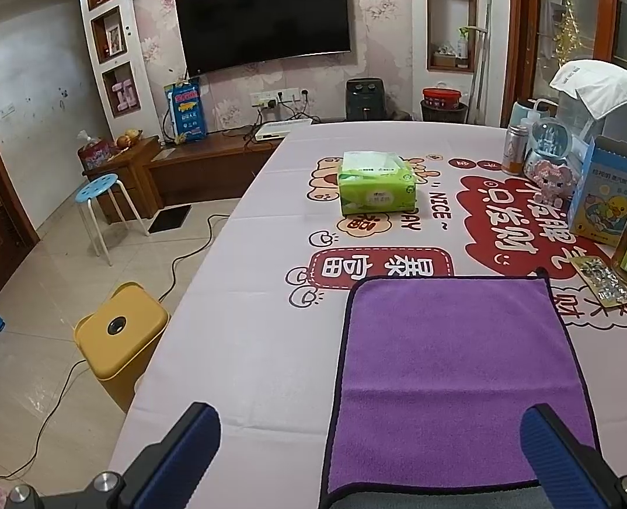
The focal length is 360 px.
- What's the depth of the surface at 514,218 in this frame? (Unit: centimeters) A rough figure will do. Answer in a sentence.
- From where the picture was taken, the surface at 514,218 is about 59 cm away.
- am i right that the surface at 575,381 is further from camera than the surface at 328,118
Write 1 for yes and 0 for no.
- 0
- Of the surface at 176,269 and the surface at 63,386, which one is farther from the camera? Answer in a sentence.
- Between the surface at 176,269 and the surface at 63,386, the one that lies farther from the camera is the surface at 176,269.
